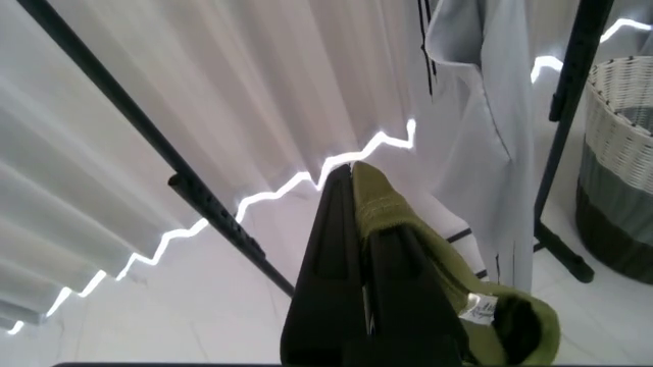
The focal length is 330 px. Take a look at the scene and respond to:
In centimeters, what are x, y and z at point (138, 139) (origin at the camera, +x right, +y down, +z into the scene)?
(-61.8, -14.9, 109.3)

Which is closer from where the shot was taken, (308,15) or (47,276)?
(308,15)

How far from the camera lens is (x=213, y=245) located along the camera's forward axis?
1347mm

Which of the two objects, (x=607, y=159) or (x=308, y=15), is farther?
(x=308, y=15)

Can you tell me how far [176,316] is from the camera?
118.9 cm

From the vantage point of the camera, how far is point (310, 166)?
1395mm

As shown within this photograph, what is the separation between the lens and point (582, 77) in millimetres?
609

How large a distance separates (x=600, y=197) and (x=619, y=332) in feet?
1.140

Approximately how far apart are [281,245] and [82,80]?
815mm

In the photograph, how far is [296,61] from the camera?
109.2 centimetres

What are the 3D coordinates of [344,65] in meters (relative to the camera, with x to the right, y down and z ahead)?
(0.073, -0.412, 1.148)

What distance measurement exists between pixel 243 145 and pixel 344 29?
1.778ft

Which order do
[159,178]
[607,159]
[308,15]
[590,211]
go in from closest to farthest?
[607,159] → [590,211] → [308,15] → [159,178]

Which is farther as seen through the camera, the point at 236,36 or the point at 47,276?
the point at 47,276

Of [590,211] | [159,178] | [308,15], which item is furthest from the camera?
[159,178]

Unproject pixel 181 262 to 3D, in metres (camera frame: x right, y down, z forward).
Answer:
(-0.581, 0.322, 1.339)

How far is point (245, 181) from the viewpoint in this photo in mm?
1355

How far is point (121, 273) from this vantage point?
1.381 m

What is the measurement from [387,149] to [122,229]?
1113 millimetres

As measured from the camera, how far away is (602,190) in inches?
29.69

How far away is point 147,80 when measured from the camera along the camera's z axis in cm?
98.4

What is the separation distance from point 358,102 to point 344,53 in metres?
0.206

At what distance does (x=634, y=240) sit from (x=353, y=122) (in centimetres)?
90.5
